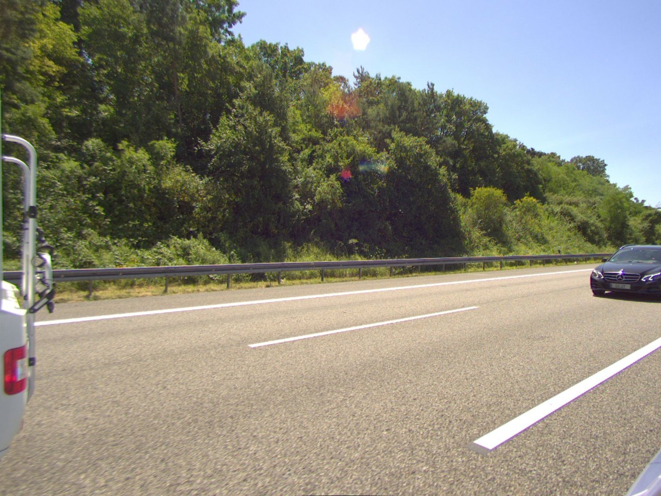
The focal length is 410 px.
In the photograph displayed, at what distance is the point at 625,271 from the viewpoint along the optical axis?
36.8ft

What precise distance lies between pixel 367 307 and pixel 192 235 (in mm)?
10513

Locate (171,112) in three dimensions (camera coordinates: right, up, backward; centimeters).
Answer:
(-95, 78, -249)

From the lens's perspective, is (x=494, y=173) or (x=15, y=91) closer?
(x=15, y=91)

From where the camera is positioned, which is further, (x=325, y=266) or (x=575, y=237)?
(x=575, y=237)

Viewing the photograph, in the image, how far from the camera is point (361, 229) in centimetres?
2388

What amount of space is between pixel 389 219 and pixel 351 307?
638 inches

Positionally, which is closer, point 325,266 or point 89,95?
point 89,95

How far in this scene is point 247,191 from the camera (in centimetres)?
1980

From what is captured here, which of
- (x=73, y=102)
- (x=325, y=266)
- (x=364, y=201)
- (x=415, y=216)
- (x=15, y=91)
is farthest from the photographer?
(x=415, y=216)

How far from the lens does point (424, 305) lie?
9.45 m

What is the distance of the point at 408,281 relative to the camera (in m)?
15.4

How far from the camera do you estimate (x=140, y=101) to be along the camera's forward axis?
8.83ft

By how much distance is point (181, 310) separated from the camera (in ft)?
29.2

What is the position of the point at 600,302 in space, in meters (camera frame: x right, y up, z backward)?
(6.68, -1.31, -9.89)

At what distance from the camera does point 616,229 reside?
49.1 meters

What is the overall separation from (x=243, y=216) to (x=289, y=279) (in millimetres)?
4238

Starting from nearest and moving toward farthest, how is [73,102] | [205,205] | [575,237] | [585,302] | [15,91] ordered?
1. [15,91]
2. [73,102]
3. [585,302]
4. [205,205]
5. [575,237]

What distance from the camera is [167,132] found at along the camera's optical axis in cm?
252

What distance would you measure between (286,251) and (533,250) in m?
21.8

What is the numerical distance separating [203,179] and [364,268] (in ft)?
27.9

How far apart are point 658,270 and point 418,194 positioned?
16039 millimetres

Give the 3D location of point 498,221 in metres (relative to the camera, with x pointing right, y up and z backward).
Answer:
(13.79, 2.11, -33.15)
